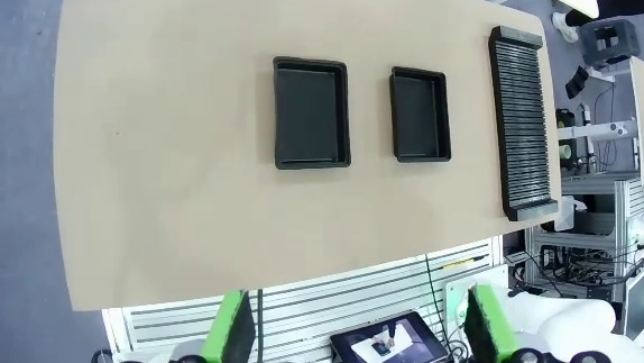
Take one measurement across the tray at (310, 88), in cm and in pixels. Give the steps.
Physical span ≈ 12.7 cm
Opposite edges: (276, 113), (347, 112)
Apparent span = √((347 - 276)² + (113 - 112)²) = 71 px
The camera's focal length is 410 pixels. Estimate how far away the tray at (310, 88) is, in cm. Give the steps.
Distance = focal length · physical span / apparent span = 410 · 12.7 / 71 = 73.3 cm
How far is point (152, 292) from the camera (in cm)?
57.1
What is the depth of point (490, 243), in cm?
112.1
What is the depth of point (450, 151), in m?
0.836
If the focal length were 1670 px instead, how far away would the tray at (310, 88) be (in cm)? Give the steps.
Distance = focal length · physical span / apparent span = 1670 · 12.7 / 71 = 298.7 cm
